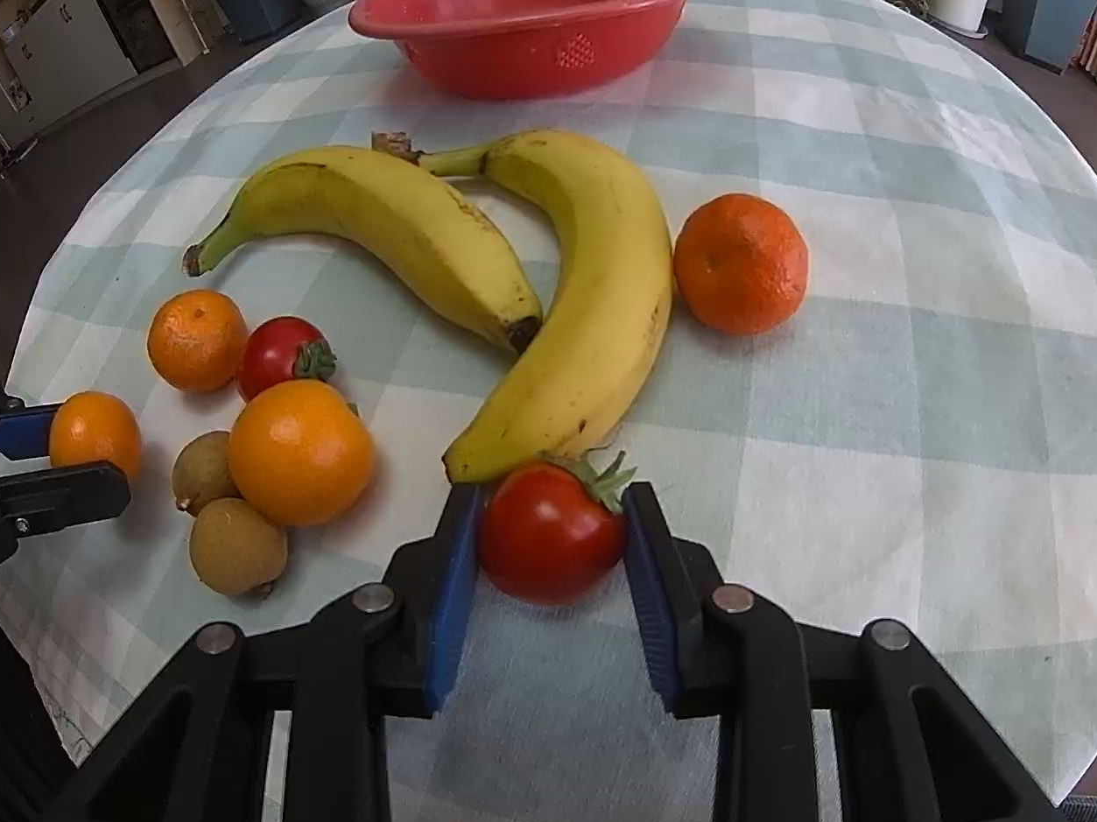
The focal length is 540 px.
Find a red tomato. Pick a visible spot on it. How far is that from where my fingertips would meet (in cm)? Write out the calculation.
Where the fingertips would meet: pixel (553, 511), depth ~ 12.9 cm
Red tomato: pixel (552, 532), depth ~ 10.2 cm
Forward = object depth - fingertip depth = 10.2 - 12.9 = -2.7 cm
Right of the fingertips ~ 0.0 cm
Down from the fingertips ~ -0.3 cm
Distance = sqrt(forward**2 + right**2 + down**2) = sqrt((-2.7)**2 + 0.0**2 + (-0.3)**2) = 2.7 cm
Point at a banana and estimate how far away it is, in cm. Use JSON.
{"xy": [592, 316], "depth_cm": 12.8}
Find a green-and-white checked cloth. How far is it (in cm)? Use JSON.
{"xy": [942, 412], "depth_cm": 12.3}
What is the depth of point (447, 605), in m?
0.08
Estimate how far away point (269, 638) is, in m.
0.07
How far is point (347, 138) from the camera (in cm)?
24.9
